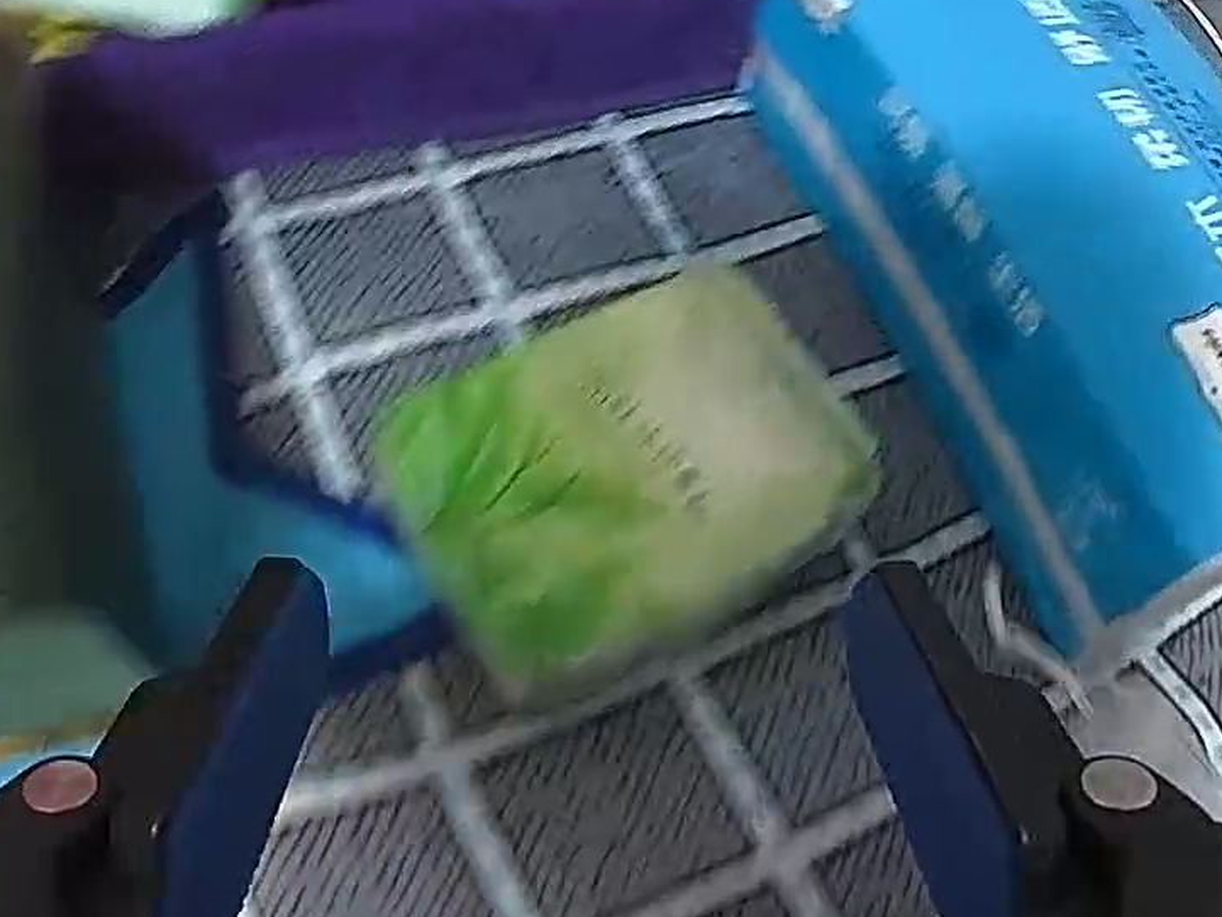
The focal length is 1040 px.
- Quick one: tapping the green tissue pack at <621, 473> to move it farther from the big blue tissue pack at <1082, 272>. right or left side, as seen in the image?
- Right.
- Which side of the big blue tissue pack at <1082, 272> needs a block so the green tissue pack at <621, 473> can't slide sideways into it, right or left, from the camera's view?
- Left.
